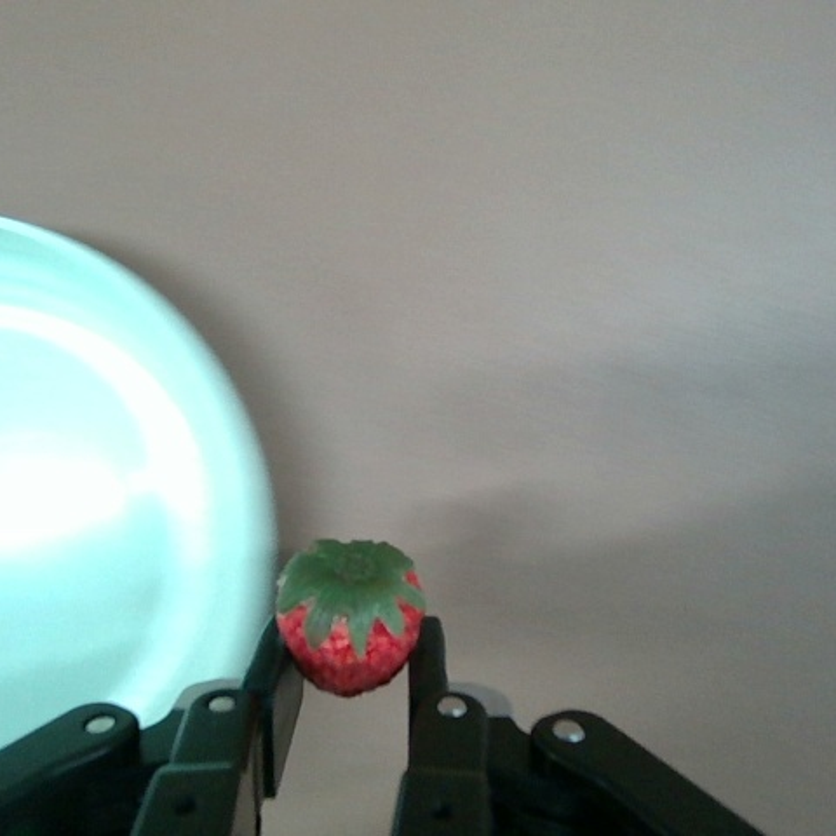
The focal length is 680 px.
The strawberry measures 1.2 inches across.
